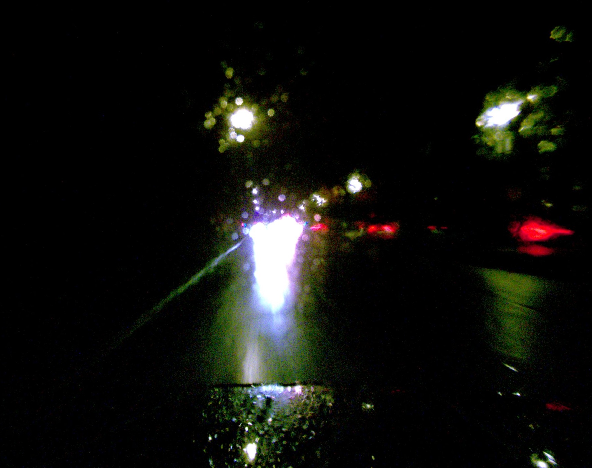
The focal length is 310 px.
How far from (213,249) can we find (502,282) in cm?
1643

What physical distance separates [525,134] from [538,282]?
36.3m

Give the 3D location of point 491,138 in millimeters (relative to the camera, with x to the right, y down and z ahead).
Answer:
(24391, -12129, 41839)

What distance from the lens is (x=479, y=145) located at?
44.0 meters

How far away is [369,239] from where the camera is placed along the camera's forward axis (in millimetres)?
24587

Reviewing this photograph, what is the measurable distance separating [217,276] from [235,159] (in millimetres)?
13477

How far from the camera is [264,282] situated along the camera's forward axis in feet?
29.9

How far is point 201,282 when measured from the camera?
937 centimetres

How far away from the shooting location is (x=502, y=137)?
39.9 meters

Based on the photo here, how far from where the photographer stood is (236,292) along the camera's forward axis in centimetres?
770

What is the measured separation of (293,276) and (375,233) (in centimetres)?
2736

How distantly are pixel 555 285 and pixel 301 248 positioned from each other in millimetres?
14362

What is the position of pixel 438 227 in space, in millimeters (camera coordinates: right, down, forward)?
(14979, -713, 34719)

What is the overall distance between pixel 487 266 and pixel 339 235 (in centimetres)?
2197

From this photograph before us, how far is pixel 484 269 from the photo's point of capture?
10.3m

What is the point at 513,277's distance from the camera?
30.1 feet

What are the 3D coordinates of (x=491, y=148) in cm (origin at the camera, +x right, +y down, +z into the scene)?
(2435, -1078, 4171)

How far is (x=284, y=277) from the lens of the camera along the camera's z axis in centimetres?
973
